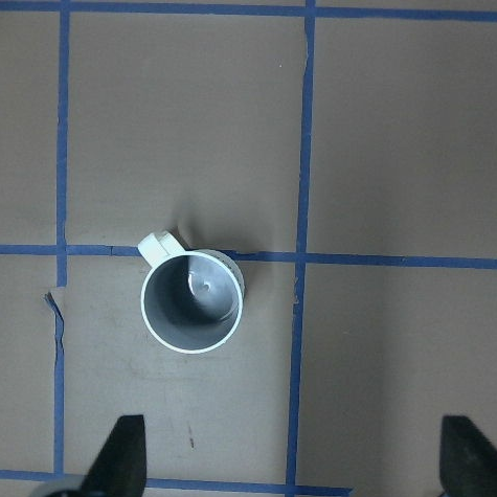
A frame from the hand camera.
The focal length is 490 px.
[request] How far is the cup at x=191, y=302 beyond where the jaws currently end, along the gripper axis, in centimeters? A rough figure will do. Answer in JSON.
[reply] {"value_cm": 33}
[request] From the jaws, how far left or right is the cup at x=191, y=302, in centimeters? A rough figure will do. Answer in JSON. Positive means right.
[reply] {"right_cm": -8}
